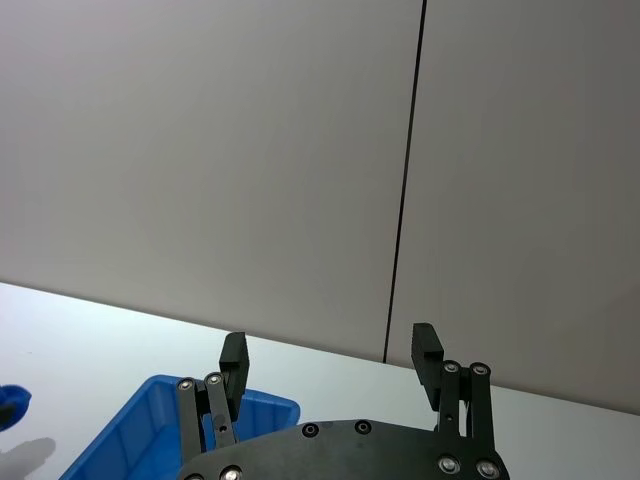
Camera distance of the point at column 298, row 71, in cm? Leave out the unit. 46.6
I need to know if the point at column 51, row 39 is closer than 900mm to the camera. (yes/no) yes
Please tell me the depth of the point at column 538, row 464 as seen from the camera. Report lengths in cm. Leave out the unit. 42.7
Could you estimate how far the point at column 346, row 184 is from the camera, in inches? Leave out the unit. 19.7
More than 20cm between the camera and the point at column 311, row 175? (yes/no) yes
